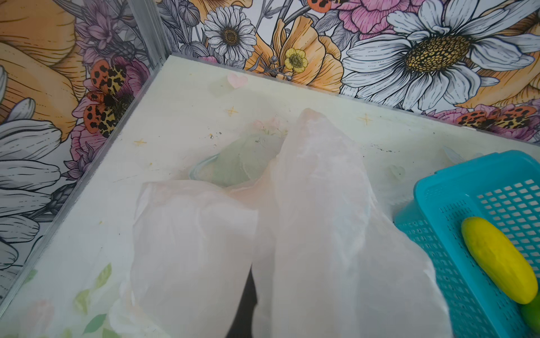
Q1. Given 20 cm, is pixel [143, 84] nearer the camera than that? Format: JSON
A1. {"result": false}

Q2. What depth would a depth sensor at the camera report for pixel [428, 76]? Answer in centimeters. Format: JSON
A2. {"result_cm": 43.6}

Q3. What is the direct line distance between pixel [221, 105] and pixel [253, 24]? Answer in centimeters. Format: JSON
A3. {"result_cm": 18.2}

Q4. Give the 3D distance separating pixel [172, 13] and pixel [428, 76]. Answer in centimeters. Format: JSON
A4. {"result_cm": 61.0}

